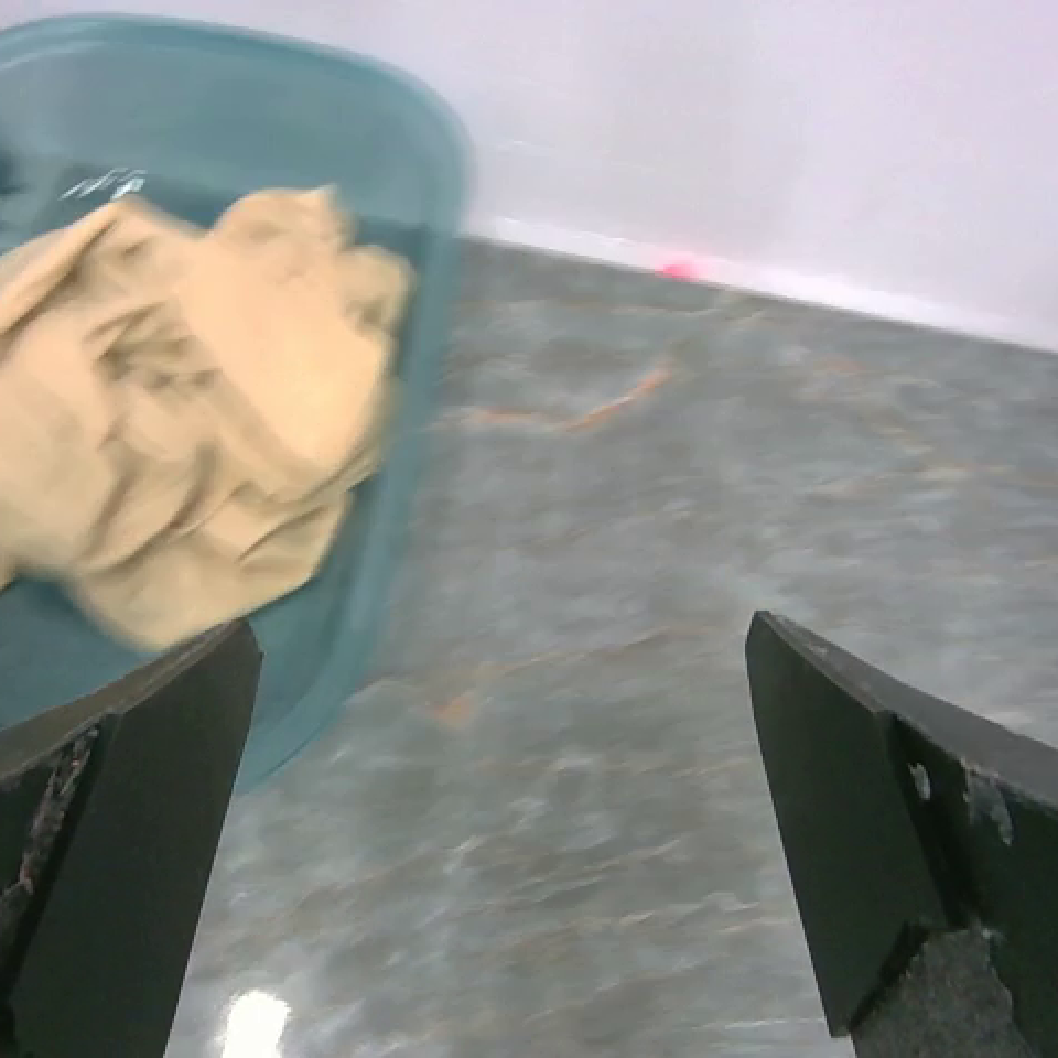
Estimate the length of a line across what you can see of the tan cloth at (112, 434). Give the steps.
Actual size ≈ 17.4 cm
Opposite edges: (92, 215), (132, 641)
Size in pixels = √((132 − 92)² + (641 − 215)²) = 428 px
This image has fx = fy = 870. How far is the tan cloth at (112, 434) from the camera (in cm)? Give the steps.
Distance from the camera = focal length × actual size / size in pixels = 870 × 17.4 / 428 = 35.4 cm
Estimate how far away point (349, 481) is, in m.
0.376
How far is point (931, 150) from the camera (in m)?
0.413
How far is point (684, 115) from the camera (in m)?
0.416
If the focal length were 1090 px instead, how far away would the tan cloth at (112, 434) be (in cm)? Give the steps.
Distance from the camera = focal length × actual size / size in pixels = 1090 × 17.4 / 428 = 44.3 cm
